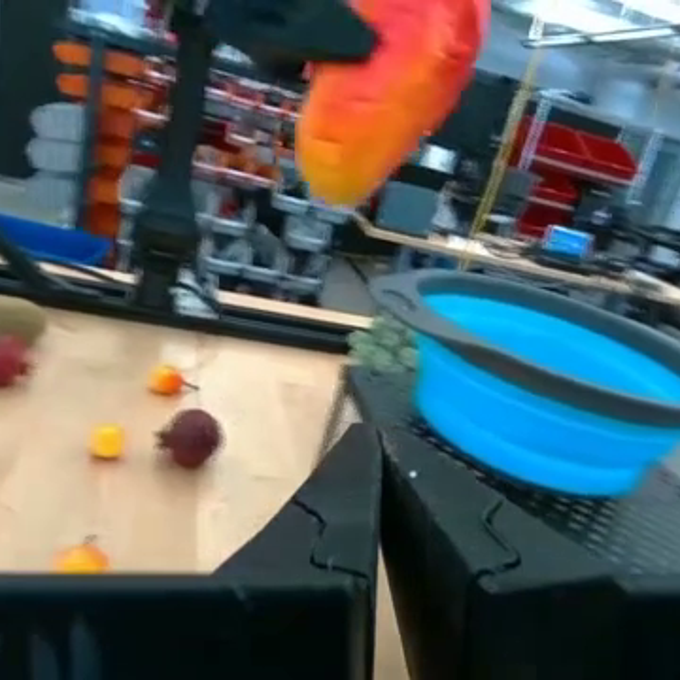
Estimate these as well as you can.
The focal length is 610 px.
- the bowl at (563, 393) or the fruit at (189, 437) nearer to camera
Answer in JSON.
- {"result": "bowl"}
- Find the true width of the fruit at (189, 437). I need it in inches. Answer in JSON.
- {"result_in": 1.8}
